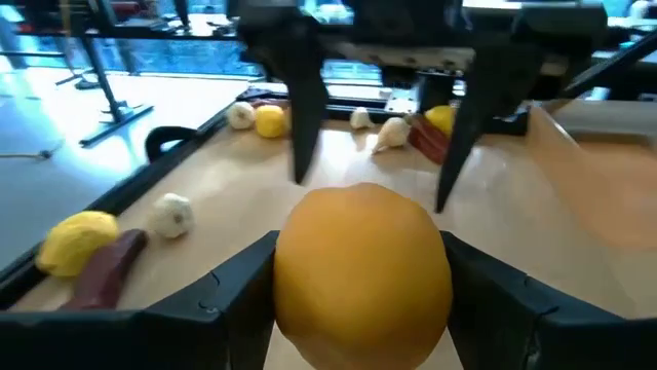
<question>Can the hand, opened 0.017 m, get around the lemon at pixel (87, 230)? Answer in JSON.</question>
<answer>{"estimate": false}</answer>
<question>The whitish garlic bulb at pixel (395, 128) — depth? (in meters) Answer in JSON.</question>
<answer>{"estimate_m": 0.502}</answer>
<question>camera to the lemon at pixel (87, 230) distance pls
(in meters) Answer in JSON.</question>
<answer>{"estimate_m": 0.308}</answer>
